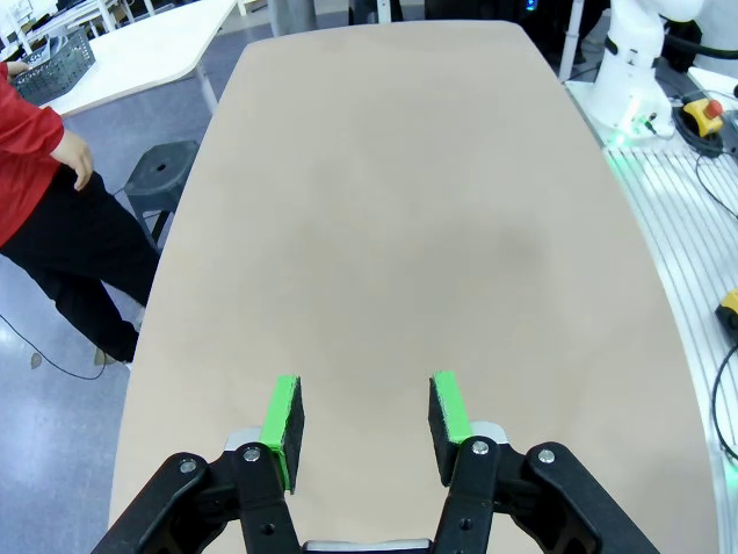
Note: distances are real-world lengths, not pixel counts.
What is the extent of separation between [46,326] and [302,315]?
1813 millimetres

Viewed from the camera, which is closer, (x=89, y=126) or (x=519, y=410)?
(x=519, y=410)

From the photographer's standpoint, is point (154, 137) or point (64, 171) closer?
point (64, 171)

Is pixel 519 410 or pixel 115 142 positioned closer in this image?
pixel 519 410

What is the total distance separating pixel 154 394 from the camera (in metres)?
0.387

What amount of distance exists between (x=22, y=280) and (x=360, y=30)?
6.983ft

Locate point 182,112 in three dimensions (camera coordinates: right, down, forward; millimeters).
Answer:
(-1164, -1037, 2326)

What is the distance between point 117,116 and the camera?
2.442 metres

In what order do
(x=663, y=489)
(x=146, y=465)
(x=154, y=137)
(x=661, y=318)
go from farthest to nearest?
(x=154, y=137) → (x=661, y=318) → (x=146, y=465) → (x=663, y=489)

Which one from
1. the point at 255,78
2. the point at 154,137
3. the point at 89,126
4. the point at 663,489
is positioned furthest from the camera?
the point at 89,126

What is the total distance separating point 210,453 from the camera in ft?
1.147

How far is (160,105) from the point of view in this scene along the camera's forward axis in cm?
243.5

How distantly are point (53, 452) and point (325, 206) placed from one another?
5.176ft

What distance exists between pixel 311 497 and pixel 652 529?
1.021 ft

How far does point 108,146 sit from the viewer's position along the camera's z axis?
2245mm

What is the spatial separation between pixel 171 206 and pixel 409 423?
1.245 meters

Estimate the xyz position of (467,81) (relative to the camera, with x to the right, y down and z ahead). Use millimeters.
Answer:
(162, -323, 635)

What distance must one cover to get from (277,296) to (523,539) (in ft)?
1.100

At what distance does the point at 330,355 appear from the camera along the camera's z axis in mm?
395

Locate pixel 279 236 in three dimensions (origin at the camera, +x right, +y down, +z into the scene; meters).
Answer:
(-0.105, -0.048, 0.484)

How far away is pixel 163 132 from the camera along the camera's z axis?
2223 millimetres

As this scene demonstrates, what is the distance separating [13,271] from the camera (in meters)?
1.761

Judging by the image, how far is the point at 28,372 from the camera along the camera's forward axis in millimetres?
1411
